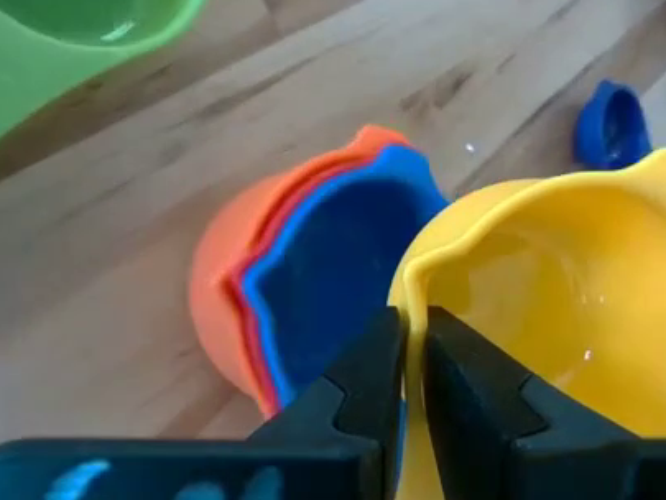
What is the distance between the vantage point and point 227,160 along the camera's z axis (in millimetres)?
189

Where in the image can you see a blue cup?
[333, 260]

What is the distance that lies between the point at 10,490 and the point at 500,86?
272mm

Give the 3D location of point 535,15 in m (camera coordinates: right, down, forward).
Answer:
(0.110, -0.128, 0.280)

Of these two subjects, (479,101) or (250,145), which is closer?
(250,145)

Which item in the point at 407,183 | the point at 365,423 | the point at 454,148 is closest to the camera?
the point at 365,423

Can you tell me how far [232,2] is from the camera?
18.8 centimetres

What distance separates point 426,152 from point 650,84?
0.722 ft

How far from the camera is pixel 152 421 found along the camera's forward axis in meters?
0.177

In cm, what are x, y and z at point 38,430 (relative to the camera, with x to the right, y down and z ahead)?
(-8.5, 5.2, 16.0)

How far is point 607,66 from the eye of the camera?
1.051 ft

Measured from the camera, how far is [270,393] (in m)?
0.135

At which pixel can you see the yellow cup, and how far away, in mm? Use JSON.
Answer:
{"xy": [578, 318], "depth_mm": 131}

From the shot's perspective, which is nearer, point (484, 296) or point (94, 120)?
point (484, 296)

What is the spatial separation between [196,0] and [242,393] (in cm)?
12.9

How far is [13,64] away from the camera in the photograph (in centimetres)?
12.6

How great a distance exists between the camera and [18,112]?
5.01 inches

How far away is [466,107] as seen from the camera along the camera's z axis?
25.2 cm

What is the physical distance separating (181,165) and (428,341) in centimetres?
11.8
